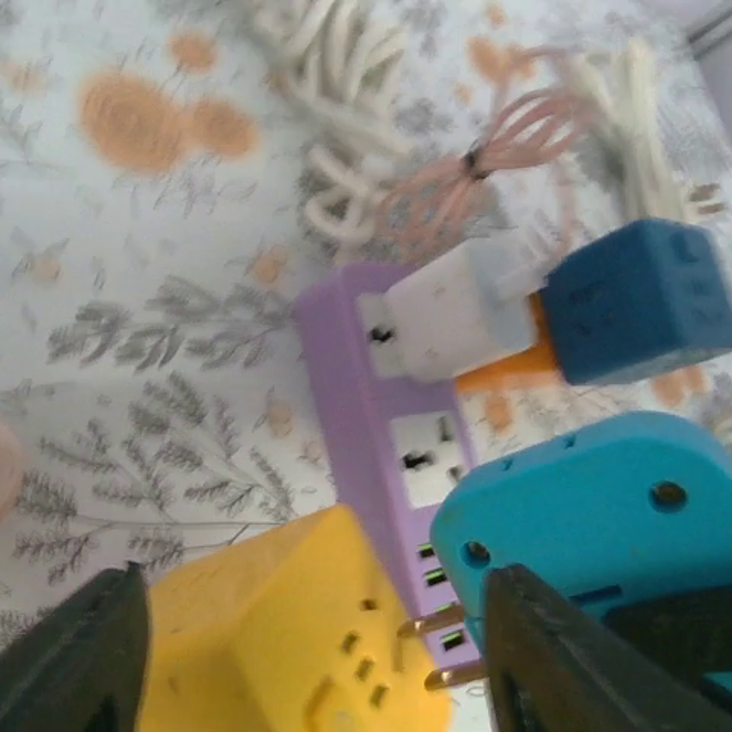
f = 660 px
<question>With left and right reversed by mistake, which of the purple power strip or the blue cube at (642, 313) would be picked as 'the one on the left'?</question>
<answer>The blue cube</answer>
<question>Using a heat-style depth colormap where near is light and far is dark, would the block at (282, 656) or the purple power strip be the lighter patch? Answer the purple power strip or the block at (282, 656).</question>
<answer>The block</answer>
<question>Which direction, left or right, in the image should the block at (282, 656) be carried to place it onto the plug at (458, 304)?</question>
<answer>Right</answer>
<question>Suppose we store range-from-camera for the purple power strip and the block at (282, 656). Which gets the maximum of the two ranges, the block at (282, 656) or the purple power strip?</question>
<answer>The purple power strip</answer>
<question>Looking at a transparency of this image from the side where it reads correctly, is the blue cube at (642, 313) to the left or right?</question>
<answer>Right</answer>
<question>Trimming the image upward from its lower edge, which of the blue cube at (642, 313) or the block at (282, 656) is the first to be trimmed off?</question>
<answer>The block</answer>
